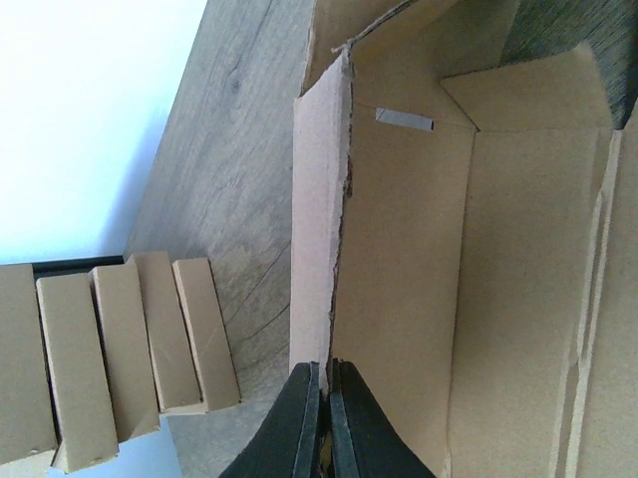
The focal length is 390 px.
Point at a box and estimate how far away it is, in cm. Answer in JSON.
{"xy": [114, 283], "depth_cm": 30.1}
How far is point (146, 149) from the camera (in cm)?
48.0
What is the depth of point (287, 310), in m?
0.277
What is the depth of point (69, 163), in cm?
44.7
